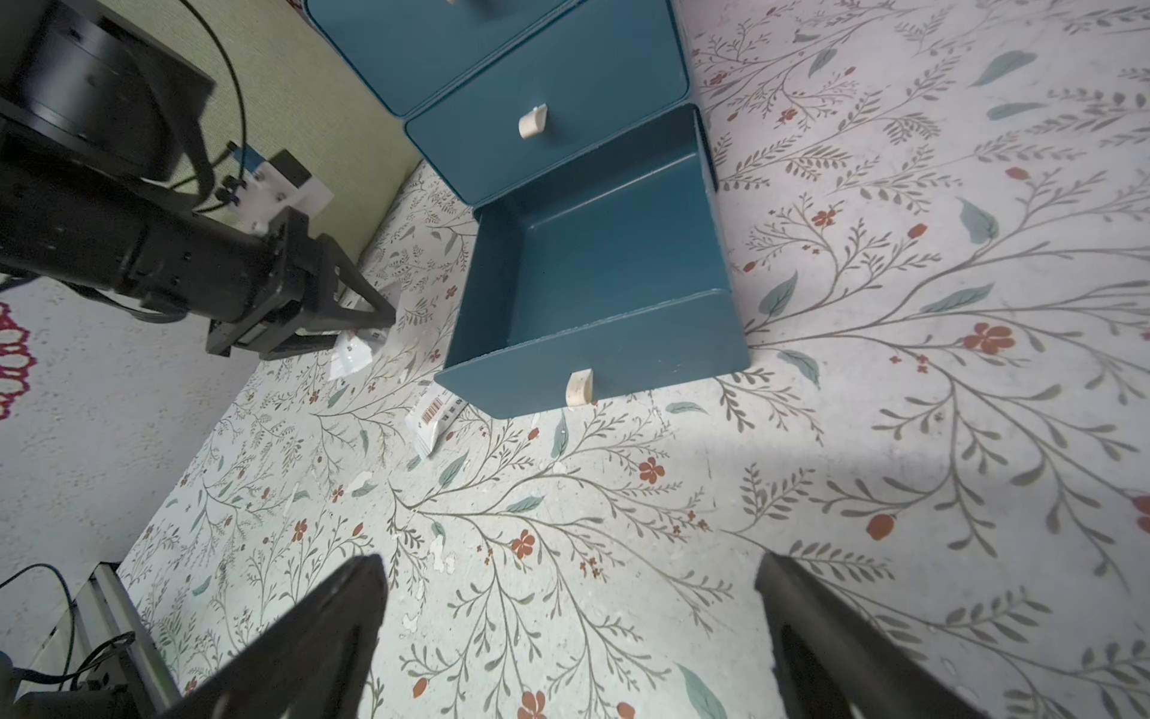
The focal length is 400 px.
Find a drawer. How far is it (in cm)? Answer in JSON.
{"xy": [601, 66], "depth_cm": 24.2}
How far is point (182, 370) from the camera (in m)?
0.61
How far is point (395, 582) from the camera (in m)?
0.28
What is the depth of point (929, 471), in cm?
16.8
